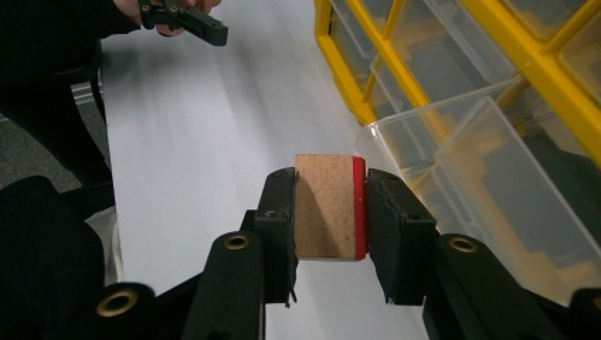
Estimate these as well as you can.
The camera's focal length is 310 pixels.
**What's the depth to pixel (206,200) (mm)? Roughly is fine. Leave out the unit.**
346

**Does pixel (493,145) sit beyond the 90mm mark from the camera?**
yes

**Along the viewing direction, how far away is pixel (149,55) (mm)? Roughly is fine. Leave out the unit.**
428

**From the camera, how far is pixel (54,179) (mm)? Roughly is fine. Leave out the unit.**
1092

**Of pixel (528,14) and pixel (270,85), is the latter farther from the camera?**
yes

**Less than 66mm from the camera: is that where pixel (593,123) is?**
no

